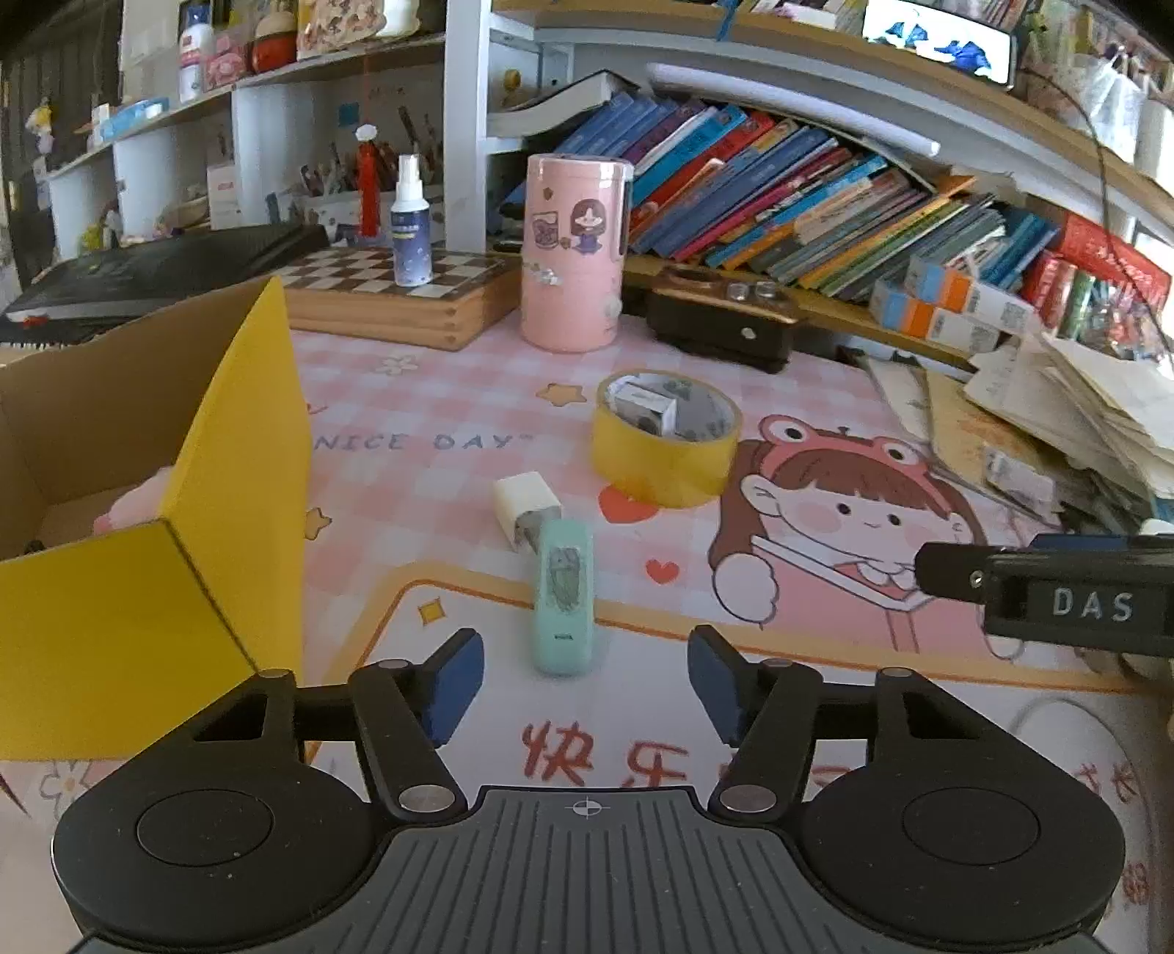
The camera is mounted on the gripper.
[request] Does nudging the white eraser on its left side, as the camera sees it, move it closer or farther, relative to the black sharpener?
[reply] Closer.
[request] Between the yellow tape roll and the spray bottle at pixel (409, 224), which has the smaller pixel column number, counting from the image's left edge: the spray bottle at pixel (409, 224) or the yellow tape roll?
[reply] The spray bottle.
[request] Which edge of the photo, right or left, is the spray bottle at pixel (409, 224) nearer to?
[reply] Left.
